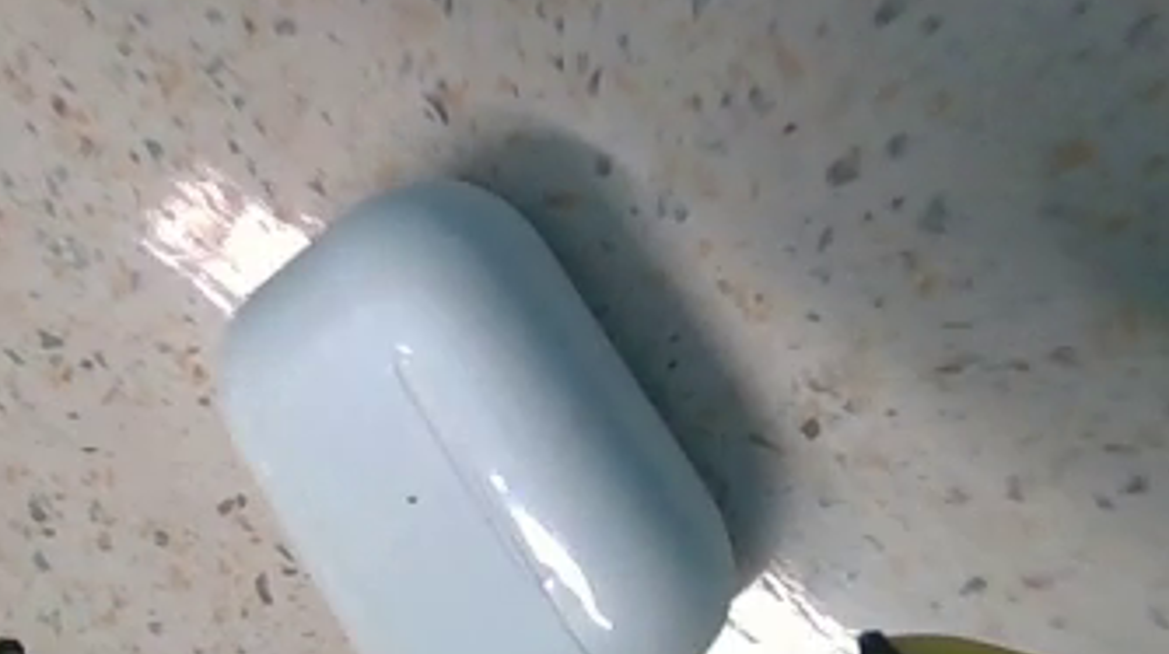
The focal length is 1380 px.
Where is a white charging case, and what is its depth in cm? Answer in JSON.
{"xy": [495, 512], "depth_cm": 13.7}
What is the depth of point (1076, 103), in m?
0.128
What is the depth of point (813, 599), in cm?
14.5
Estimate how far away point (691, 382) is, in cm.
14.9
